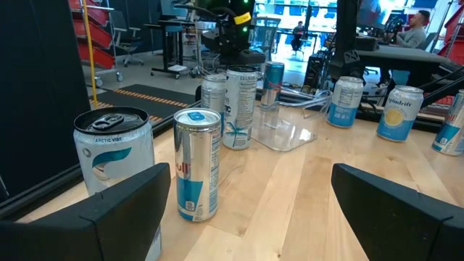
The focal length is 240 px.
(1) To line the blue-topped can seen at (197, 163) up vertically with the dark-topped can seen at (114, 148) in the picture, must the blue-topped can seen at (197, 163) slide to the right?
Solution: No
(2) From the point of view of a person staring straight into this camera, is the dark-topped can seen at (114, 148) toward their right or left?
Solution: Right
